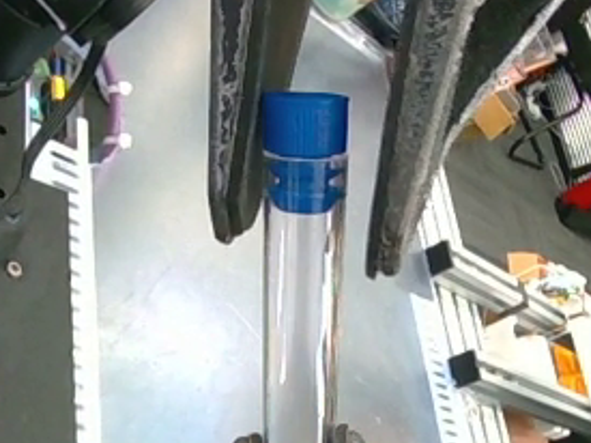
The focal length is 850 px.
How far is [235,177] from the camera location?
0.125 m

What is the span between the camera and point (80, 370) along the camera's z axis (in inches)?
16.88

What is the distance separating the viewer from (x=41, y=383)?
0.408 m

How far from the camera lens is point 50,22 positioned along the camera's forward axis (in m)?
0.431

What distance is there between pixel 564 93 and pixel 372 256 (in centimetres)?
442.4

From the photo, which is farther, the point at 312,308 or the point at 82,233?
the point at 82,233

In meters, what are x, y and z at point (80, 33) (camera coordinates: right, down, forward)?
(-0.102, -0.088, 0.418)

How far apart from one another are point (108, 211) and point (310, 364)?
38.5 centimetres

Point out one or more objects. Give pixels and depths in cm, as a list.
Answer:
- blue cap (304, 151): 12.4 cm

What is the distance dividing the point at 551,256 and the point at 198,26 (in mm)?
3329

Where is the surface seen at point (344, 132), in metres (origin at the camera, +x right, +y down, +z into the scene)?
(0.007, -0.013, 0.128)

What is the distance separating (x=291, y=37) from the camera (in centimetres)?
14.8

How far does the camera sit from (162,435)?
1.477 ft

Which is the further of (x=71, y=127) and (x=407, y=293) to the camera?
(x=407, y=293)

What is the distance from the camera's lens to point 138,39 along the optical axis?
0.604 m

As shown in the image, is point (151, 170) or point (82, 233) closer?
point (82, 233)

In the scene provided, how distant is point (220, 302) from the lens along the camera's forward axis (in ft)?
1.772

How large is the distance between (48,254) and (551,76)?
4.182 metres
